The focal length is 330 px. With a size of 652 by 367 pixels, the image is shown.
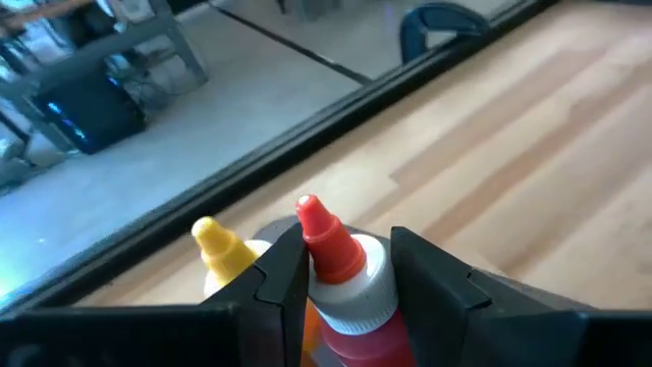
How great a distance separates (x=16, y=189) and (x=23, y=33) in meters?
1.024

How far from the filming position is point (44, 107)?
1932 mm

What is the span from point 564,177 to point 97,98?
8.211 ft

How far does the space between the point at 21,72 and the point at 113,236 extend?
2.627 m

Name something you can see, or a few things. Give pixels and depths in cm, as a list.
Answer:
- red bottle [340,280]: 9.1 cm

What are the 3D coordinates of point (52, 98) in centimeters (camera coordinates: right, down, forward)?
(-162.9, -51.7, 192.8)

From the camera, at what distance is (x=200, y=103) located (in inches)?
94.57

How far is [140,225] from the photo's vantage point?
265mm

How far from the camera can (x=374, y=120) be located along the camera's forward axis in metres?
0.311

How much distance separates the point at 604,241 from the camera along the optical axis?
0.179 m

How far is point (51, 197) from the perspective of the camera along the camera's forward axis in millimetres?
1985

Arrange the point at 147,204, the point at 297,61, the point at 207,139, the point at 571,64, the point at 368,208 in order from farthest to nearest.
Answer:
the point at 297,61 → the point at 207,139 → the point at 147,204 → the point at 571,64 → the point at 368,208

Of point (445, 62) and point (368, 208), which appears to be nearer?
point (368, 208)

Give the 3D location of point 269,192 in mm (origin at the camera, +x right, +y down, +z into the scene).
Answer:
(-50, 5, 280)

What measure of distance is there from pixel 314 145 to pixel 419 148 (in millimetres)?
92

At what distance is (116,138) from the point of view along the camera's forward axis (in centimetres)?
221.3

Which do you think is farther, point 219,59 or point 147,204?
point 219,59

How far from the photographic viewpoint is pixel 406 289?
91mm
